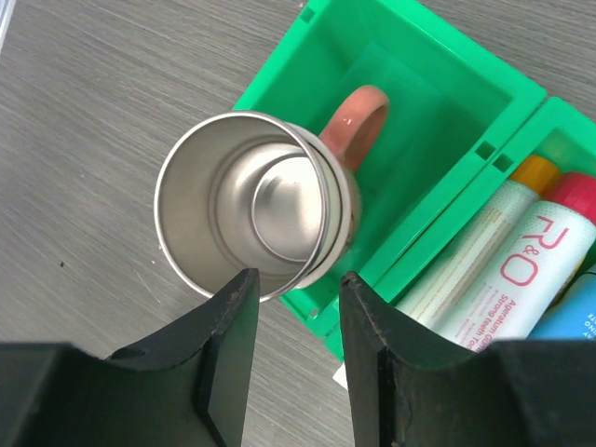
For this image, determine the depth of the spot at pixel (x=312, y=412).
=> About 29.6 cm
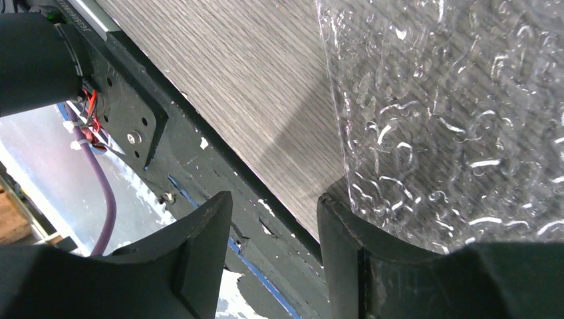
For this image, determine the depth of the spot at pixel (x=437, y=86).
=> About 9.8 cm
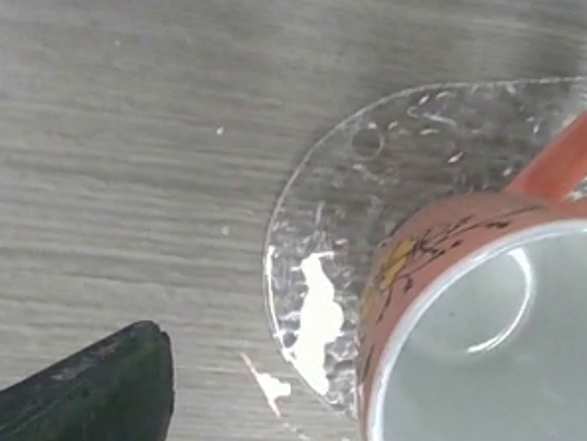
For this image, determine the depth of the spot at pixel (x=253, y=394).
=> About 27.8 cm
